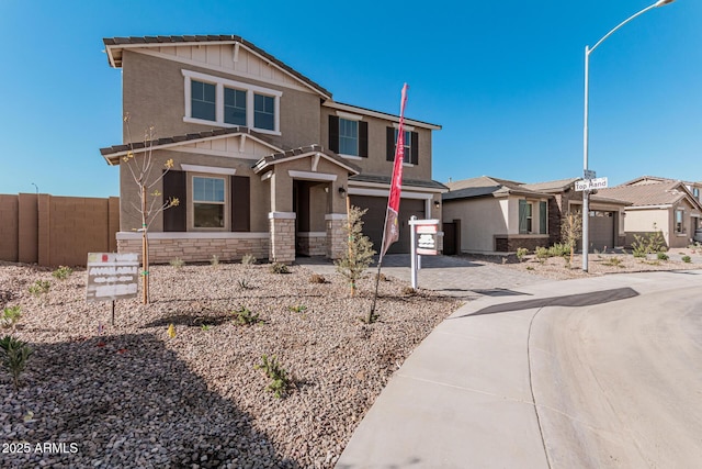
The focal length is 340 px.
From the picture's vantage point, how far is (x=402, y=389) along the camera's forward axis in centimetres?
341

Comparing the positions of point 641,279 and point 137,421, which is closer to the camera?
point 137,421

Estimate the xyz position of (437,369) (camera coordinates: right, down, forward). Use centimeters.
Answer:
(99, 154, 391)

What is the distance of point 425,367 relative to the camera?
3.96 meters

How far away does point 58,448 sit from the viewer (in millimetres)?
2340

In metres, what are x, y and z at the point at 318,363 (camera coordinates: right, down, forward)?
(-0.36, 1.43, 3.82)

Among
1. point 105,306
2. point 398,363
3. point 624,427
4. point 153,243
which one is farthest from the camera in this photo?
point 153,243

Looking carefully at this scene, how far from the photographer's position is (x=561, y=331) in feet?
18.9

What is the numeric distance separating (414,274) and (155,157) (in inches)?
323

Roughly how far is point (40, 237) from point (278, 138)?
798 centimetres

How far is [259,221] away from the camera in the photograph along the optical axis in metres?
11.8

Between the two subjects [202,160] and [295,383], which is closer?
[295,383]

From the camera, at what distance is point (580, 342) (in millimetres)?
5281

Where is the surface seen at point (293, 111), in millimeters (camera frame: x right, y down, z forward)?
(-2291, -4887, 13609)

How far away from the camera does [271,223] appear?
10906 mm

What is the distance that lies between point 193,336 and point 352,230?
12.6 ft

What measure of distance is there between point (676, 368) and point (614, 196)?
31.9m

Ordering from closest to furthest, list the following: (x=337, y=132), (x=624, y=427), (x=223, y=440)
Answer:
(x=223, y=440), (x=624, y=427), (x=337, y=132)

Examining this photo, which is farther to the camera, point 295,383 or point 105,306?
point 105,306

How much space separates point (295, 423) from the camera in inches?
108

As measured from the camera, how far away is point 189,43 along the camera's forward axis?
1144 centimetres

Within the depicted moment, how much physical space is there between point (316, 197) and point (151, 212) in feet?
18.5

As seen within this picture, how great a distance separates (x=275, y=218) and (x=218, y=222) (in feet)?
6.92
